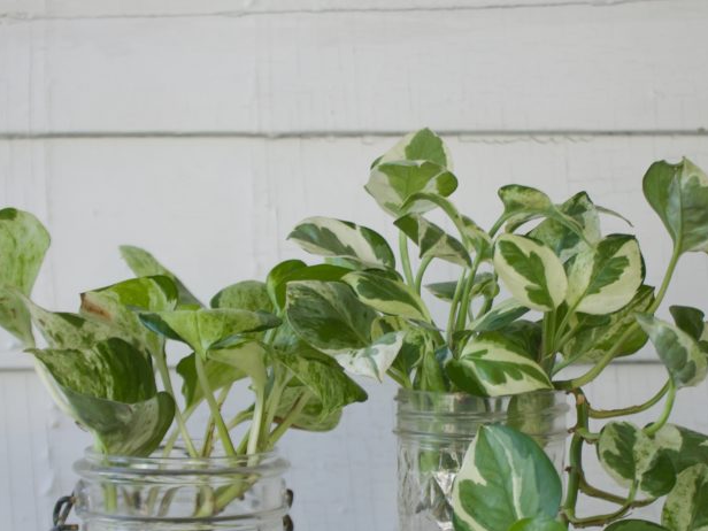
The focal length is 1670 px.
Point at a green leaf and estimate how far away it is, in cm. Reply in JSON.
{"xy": [110, 394], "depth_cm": 72.8}
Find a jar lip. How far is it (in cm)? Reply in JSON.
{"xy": [178, 464], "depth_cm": 75.8}
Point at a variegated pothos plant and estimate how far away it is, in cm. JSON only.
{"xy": [556, 341], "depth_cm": 71.8}
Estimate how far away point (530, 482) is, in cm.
66.2
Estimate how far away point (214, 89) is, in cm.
91.2
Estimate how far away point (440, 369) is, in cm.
72.4
